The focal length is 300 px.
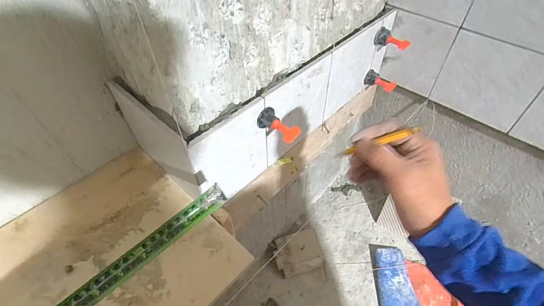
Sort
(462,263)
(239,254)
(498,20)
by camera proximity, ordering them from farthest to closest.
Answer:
(498,20) > (239,254) > (462,263)

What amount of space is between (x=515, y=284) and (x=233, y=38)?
1.135 ft

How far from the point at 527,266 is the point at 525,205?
0.51m

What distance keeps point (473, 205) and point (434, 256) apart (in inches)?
21.09

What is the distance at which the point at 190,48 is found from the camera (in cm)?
31.0

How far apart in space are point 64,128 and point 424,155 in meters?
0.47

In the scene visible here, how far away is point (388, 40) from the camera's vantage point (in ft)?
1.79

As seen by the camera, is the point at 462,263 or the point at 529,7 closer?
the point at 462,263

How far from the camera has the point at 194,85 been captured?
34.1 centimetres

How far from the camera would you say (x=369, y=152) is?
29.8 centimetres

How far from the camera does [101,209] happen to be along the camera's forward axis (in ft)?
1.49

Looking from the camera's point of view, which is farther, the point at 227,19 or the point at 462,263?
the point at 227,19

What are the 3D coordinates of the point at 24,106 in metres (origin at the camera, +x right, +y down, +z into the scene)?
(-0.316, -0.059, 0.388)

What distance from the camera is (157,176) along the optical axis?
1.618ft

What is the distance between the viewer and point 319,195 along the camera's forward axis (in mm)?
901

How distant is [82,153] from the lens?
475 mm

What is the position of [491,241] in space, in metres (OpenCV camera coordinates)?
(0.188, 0.075, 0.259)

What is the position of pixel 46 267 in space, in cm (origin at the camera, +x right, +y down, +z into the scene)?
(-29.3, 14.9, 39.6)

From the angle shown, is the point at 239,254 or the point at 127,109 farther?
the point at 127,109

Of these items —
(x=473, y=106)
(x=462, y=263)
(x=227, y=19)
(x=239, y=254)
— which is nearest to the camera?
(x=462, y=263)

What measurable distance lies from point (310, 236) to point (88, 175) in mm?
526

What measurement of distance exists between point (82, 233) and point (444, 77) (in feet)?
2.17

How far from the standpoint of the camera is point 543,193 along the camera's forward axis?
0.59 meters
